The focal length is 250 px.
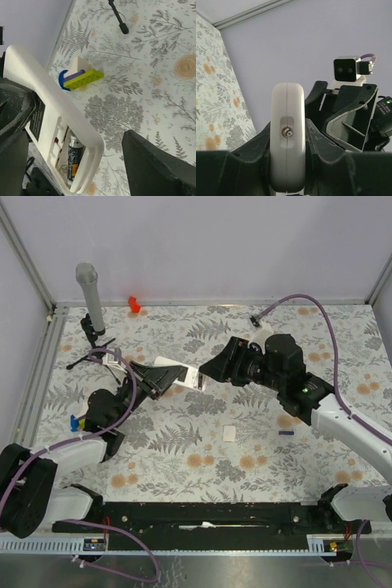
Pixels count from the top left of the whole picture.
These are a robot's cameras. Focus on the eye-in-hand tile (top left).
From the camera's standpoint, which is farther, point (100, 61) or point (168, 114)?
point (100, 61)

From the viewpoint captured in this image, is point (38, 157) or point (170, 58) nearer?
point (170, 58)

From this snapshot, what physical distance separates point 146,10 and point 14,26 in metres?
0.383

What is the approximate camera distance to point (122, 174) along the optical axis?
1.463ft

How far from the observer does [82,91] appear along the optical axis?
0.571 meters

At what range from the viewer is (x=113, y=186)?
17.84 inches

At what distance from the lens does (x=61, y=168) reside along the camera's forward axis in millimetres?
175

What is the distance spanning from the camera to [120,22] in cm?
49.8

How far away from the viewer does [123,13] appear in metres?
0.526

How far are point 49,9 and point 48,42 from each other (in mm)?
95

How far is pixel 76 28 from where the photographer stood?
2.083 ft

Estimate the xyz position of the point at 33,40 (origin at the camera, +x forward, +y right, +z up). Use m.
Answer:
(0.736, -0.191, 0.170)

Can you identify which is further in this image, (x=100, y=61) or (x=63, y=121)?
(x=100, y=61)

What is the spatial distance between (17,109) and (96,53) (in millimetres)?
386

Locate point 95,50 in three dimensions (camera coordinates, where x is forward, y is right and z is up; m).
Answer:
(0.565, -0.007, 0.104)

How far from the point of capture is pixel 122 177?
445 millimetres
